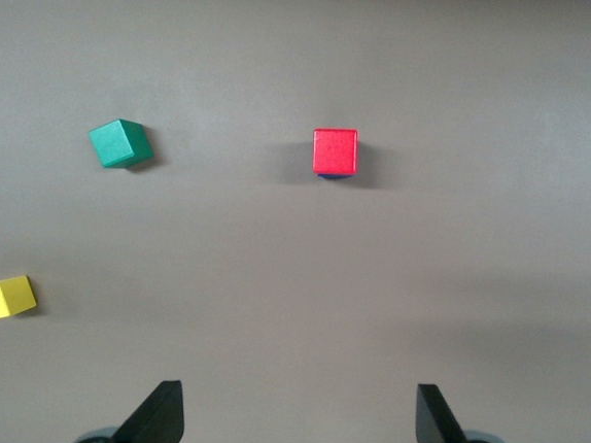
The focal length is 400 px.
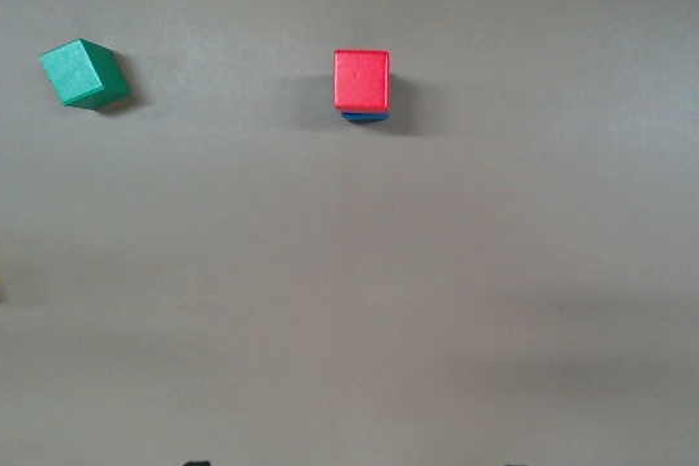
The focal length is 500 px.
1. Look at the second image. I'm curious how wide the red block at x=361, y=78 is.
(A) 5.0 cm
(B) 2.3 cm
A
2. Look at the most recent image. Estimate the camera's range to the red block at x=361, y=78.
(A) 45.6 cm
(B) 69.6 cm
A
